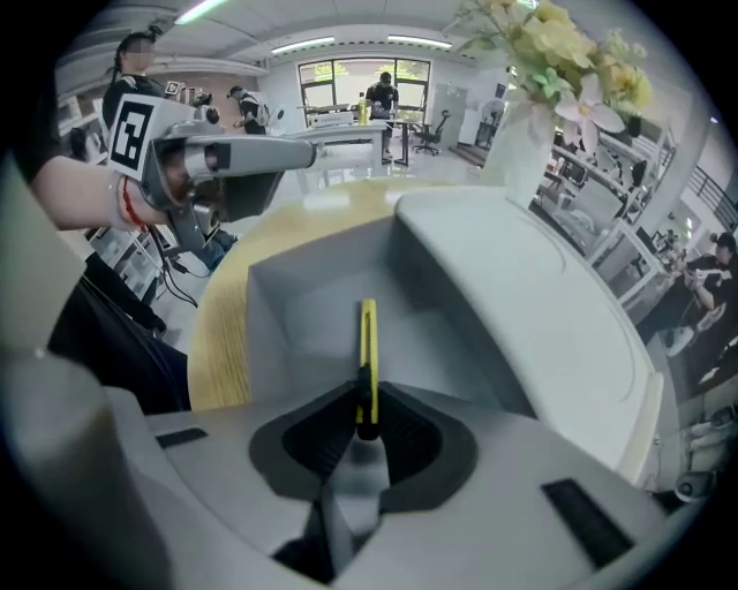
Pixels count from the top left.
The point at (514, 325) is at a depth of 7.6 centimeters.
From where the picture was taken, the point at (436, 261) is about 11.3 centimeters away.
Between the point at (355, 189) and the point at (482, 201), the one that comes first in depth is the point at (482, 201).
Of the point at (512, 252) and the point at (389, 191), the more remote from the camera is the point at (389, 191).
